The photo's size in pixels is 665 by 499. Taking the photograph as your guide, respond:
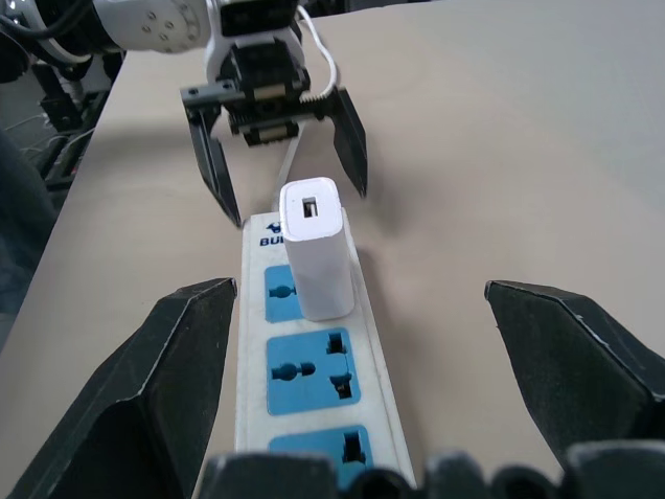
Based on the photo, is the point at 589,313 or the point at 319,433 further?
the point at 319,433

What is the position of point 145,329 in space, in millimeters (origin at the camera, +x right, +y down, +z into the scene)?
(-31, 13, 69)

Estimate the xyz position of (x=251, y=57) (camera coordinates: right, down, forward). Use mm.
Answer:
(-48, -113, 240)

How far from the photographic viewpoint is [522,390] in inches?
3.53

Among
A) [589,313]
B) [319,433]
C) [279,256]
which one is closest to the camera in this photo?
[589,313]

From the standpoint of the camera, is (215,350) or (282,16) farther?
(282,16)

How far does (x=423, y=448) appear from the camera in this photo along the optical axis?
0.162 metres

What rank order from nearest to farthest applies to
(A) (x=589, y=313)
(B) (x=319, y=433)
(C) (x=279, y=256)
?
(A) (x=589, y=313) < (B) (x=319, y=433) < (C) (x=279, y=256)

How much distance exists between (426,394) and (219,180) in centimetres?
15.3

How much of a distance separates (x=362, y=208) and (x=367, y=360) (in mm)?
131

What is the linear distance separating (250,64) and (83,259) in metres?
0.159

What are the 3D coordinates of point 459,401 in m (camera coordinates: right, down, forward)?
(0.054, 0.064, 0.175)

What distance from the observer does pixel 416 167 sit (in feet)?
1.009

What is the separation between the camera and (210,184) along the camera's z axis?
22.7 cm

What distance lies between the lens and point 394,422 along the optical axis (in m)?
0.146

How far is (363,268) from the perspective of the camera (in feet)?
0.773

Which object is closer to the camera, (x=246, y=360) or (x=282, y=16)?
(x=246, y=360)

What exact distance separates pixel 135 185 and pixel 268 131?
124 millimetres

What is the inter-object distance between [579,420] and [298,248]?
0.101 metres

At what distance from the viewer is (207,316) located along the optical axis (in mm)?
83

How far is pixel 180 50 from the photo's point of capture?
30.8 cm

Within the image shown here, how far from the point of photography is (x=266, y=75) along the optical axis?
0.774 ft

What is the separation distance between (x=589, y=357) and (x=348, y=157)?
0.201m
